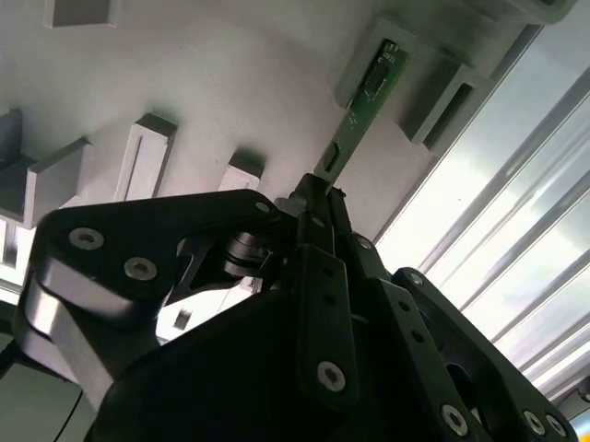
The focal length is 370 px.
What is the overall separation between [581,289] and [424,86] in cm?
17.2

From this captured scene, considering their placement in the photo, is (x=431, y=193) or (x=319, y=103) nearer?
(x=319, y=103)

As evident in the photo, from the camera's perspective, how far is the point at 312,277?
0.089 metres

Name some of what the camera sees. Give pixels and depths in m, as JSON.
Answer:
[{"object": "grey tray", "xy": [231, 83], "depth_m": 0.166}]

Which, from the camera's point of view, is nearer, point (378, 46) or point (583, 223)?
point (378, 46)

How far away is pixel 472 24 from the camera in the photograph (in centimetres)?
15.0

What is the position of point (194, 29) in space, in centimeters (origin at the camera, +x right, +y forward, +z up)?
(-4.3, 15.5, 8.1)

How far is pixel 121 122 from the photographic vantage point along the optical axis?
17.8 centimetres

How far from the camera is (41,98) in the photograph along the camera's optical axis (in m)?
0.175

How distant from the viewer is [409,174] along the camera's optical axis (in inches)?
7.34

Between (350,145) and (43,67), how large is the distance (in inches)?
5.72

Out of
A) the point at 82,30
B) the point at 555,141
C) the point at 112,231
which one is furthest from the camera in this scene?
the point at 555,141

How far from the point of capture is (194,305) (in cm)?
25.4

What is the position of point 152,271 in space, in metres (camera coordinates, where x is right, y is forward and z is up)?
(-0.029, 0.075, -0.011)

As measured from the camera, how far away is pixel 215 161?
0.186 metres

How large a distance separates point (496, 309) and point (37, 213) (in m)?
0.269

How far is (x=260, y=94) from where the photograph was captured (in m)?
0.168

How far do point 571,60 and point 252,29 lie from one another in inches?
5.58
